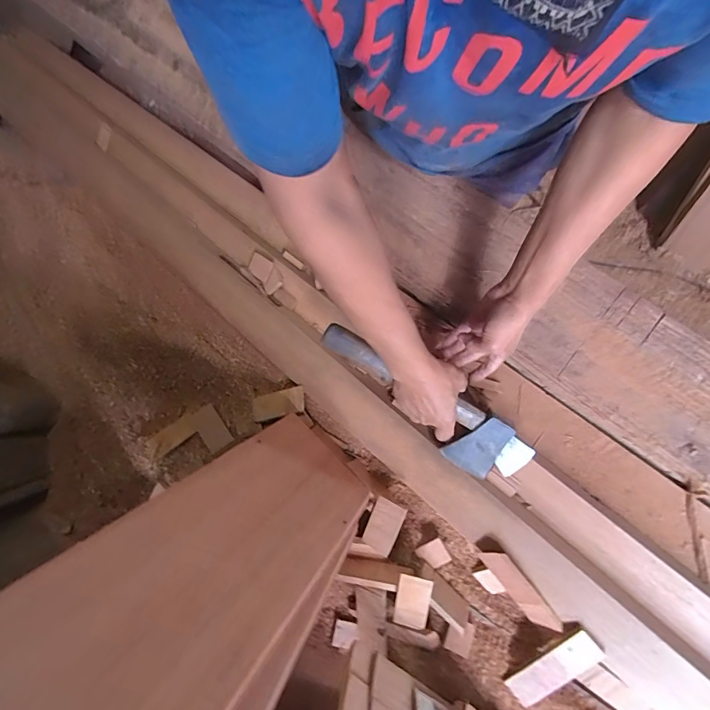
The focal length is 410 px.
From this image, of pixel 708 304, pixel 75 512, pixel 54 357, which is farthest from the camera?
pixel 708 304

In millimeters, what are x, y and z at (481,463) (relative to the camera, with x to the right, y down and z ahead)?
(194, 166, 627)

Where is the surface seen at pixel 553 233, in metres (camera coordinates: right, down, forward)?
(0.230, -0.141, 0.474)

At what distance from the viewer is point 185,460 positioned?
2.518ft

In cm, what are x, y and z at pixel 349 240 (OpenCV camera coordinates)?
(-0.6, -11.5, 41.0)

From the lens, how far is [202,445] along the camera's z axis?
770 millimetres

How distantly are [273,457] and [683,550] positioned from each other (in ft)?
2.00

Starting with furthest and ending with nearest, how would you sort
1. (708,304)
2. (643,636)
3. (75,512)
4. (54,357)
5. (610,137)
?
(708,304)
(54,357)
(75,512)
(643,636)
(610,137)

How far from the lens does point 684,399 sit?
620 mm

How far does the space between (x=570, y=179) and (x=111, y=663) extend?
0.62 m

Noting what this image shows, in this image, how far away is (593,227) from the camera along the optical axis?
447 mm

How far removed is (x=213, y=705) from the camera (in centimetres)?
33.7

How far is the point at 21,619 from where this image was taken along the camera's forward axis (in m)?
0.30

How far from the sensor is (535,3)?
20.9 cm

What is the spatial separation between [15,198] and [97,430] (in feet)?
2.24

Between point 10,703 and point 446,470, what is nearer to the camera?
point 10,703

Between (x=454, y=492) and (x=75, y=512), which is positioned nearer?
(x=454, y=492)

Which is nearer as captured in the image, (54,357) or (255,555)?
(255,555)

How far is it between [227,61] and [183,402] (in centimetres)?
67.1

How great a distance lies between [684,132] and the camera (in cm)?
38.6

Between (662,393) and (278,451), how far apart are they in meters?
0.59

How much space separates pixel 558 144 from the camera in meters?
0.60

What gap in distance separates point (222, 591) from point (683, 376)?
0.70 m
